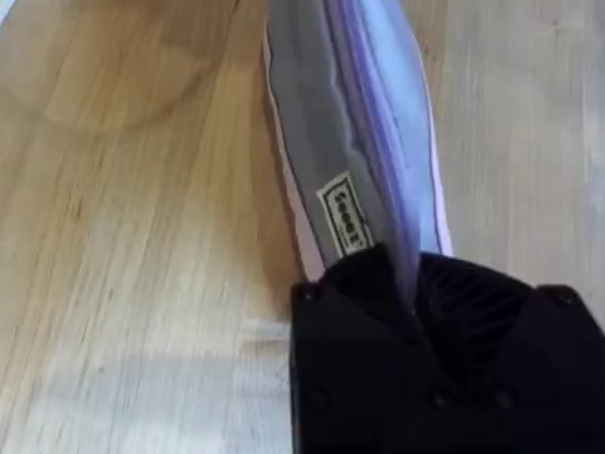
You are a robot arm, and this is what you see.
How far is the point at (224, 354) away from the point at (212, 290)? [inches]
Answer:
1.3 in
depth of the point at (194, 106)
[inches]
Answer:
11.7 in
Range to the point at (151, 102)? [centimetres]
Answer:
29.6 cm
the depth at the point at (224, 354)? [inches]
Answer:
10.0 in
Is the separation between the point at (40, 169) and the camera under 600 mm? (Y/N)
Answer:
Y
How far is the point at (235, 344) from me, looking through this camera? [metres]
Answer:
0.256 m
